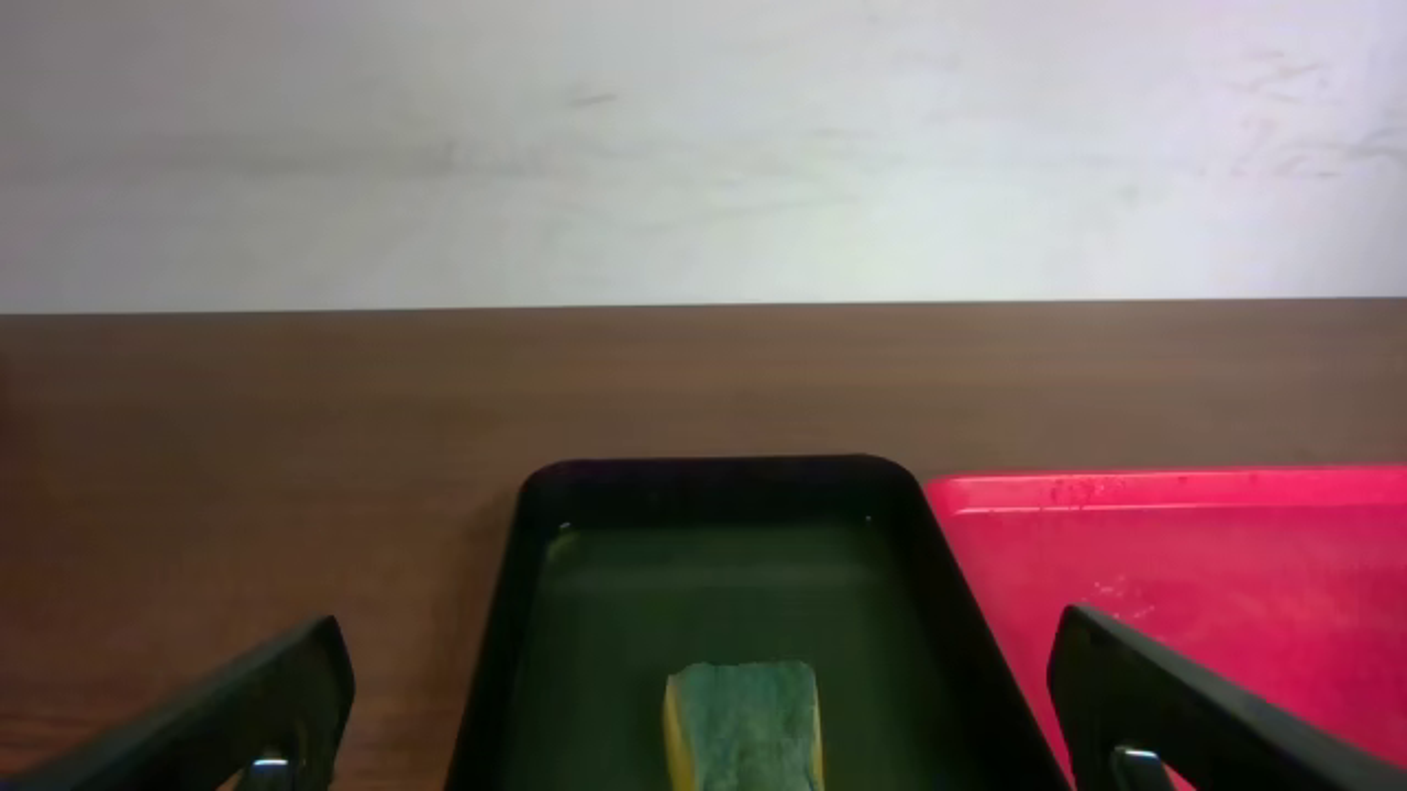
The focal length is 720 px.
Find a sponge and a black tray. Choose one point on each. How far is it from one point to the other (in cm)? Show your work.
Sponge: at (739, 706), depth ≈ 24.9 cm
Black tray: at (687, 561), depth ≈ 34.5 cm
Gap in the image plane ≈ 3.6 cm
Depth gap = 34.5 - 24.9 = 9.6 cm
Total distance = sqrt(gap in the image plane^2 + depth gap^2) = sqrt(3.6^2 + 9.6^2) = 10.3 cm
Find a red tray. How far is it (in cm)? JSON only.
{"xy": [1243, 561], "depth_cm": 35.4}
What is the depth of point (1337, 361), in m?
0.561
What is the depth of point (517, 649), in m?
0.293
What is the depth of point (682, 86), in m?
0.550
